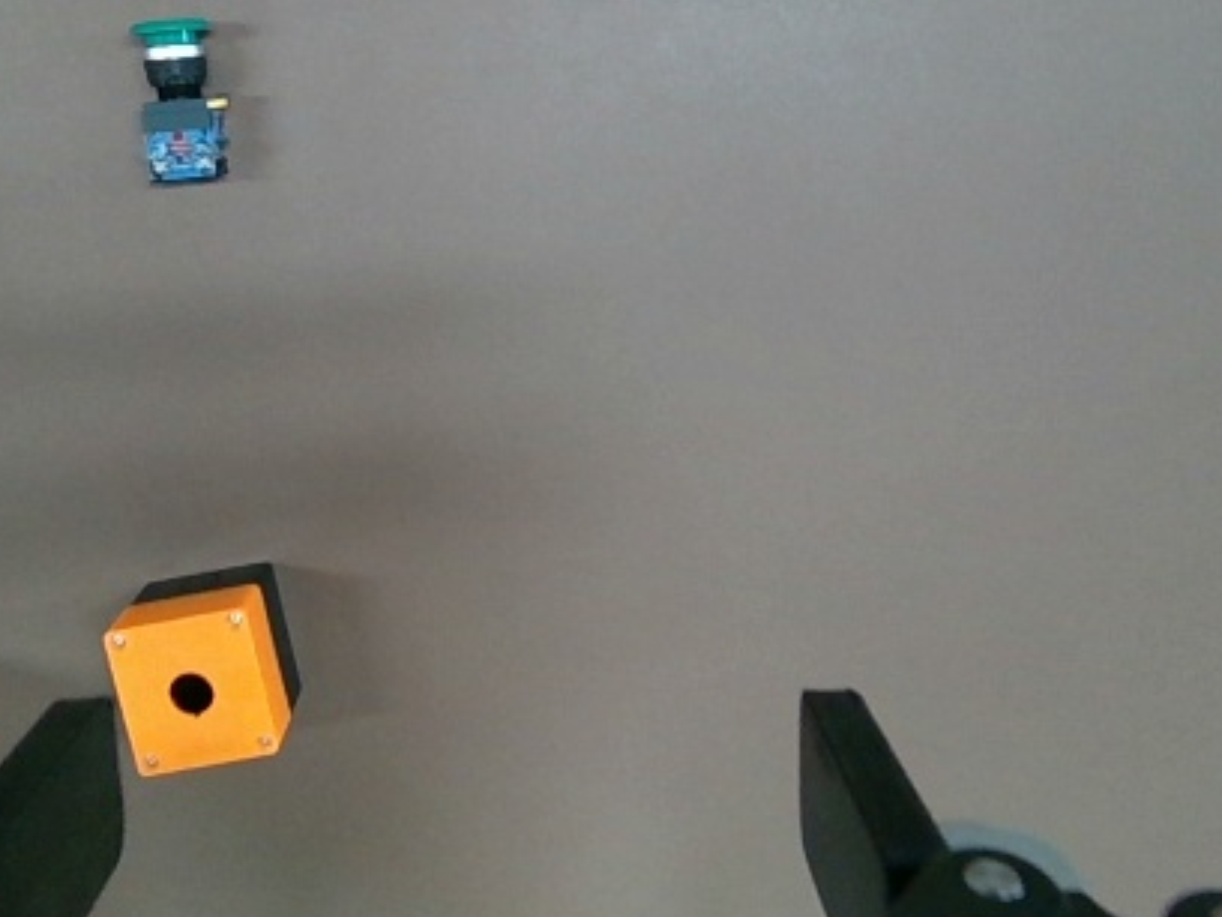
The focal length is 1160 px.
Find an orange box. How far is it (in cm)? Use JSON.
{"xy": [202, 660], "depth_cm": 56.8}
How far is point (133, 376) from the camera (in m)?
0.610
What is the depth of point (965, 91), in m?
0.591
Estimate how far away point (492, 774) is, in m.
0.646
